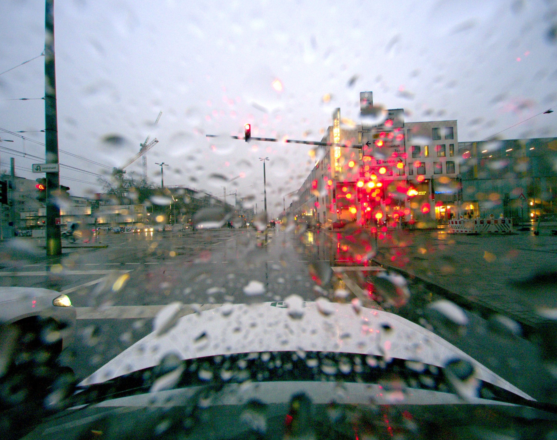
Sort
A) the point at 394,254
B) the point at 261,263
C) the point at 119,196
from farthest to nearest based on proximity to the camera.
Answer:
the point at 119,196 > the point at 394,254 > the point at 261,263

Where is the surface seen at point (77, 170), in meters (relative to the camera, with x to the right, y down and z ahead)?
(-9.83, -2.40, 10.95)

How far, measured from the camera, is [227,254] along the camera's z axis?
9.78m

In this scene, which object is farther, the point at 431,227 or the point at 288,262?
the point at 431,227

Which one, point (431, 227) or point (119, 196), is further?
point (119, 196)

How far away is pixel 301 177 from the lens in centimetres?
5588

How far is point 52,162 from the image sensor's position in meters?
10.4

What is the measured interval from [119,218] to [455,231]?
266 feet

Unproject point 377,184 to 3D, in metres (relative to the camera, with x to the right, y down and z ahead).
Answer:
(22.10, -7.70, 47.29)

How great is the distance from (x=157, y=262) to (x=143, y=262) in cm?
51

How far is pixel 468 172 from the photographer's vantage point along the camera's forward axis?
1808 inches

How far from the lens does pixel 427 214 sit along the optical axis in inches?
1832

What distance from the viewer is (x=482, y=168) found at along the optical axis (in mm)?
45739

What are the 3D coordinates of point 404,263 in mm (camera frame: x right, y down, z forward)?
(3975, 1361, 6675)

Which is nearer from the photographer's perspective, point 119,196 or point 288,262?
point 288,262

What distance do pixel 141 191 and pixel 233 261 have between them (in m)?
86.0

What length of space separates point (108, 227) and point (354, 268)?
82.5 m

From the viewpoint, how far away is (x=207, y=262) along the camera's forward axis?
799cm

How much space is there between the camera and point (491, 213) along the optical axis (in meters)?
14.3

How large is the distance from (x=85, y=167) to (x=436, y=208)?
52.9 m

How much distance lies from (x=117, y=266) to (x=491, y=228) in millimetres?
21054

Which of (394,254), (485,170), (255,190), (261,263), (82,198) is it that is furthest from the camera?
(485,170)

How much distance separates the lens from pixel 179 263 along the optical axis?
803 cm
